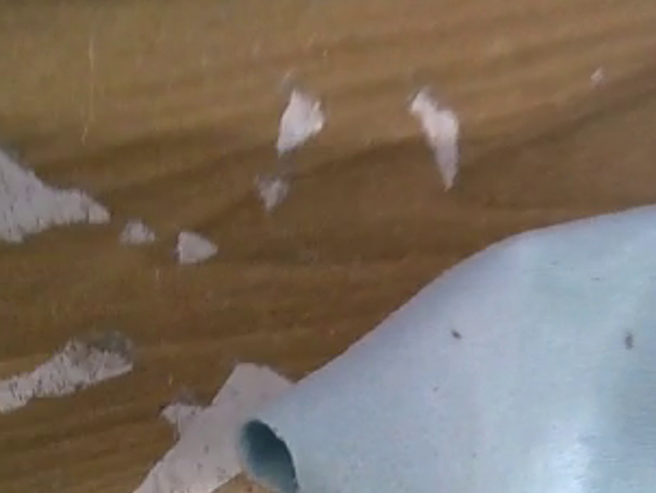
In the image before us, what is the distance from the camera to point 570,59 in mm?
151

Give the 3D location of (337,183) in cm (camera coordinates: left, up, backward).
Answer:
(-0.2, 1.0, -13.9)

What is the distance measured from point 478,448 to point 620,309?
2.9 centimetres

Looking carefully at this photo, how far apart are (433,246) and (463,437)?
0.058m

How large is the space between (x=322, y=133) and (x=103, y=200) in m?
0.034

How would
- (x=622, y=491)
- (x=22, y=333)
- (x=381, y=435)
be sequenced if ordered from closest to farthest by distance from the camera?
1. (x=381, y=435)
2. (x=622, y=491)
3. (x=22, y=333)

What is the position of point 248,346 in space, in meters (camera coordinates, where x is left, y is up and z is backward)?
(0.012, -0.016, -0.135)

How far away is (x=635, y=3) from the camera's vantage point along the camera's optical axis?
0.508 ft

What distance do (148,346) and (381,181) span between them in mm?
45

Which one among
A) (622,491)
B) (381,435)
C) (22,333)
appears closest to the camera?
(381,435)

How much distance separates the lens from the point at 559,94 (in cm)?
15.0

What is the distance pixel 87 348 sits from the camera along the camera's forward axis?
129mm

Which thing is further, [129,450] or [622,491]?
[129,450]

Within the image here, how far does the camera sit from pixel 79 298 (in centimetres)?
12.8

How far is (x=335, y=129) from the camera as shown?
139mm

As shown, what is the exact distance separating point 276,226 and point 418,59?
0.036 meters

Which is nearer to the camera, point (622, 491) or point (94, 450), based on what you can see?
point (622, 491)

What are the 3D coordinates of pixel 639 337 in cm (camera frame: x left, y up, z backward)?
(-4.0, -1.1, -10.5)

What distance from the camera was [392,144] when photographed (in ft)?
0.465

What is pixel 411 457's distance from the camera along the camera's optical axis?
0.280 ft

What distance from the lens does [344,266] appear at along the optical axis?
0.458 feet

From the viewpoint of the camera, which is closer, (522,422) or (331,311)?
(522,422)
